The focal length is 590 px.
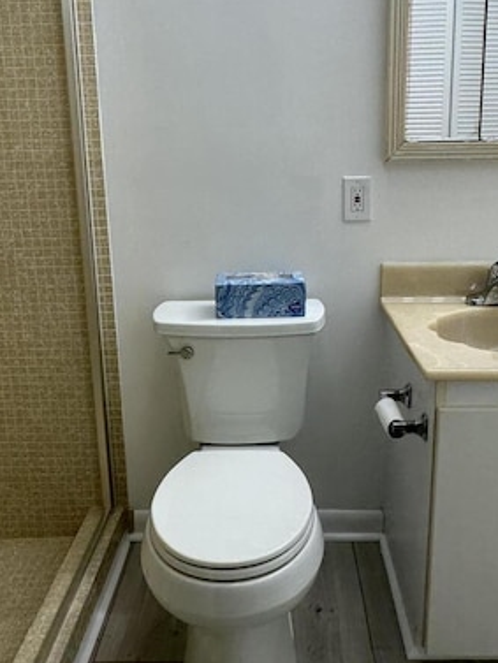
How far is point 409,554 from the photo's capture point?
1.46 meters

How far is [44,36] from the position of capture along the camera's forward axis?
1443mm

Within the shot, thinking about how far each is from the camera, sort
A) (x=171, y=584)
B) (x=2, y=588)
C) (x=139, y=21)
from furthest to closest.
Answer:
(x=2, y=588) → (x=139, y=21) → (x=171, y=584)

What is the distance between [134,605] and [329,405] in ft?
2.43

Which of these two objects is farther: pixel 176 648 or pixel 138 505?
pixel 138 505

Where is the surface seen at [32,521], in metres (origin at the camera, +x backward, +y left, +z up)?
(-1.86, 0.64, -0.55)

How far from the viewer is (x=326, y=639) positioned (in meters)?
1.52

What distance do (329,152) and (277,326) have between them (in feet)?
1.61

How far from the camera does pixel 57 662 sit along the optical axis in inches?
53.6

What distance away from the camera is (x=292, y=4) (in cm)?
140

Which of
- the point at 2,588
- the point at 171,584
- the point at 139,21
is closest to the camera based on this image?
the point at 171,584

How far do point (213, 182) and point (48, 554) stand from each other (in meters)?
1.18

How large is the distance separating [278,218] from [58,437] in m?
0.91

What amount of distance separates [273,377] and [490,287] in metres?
0.62

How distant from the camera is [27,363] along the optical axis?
1.72 metres

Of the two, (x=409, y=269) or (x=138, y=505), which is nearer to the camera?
(x=409, y=269)

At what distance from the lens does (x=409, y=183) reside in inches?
60.2

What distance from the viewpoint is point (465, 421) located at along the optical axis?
1.18 meters

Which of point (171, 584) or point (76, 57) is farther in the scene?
point (76, 57)

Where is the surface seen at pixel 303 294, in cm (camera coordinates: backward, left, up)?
(-145, -14, 10)

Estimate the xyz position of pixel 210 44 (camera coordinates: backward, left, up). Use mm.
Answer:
(-1437, 98, 749)

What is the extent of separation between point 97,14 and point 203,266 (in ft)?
2.32

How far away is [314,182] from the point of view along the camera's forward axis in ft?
5.05
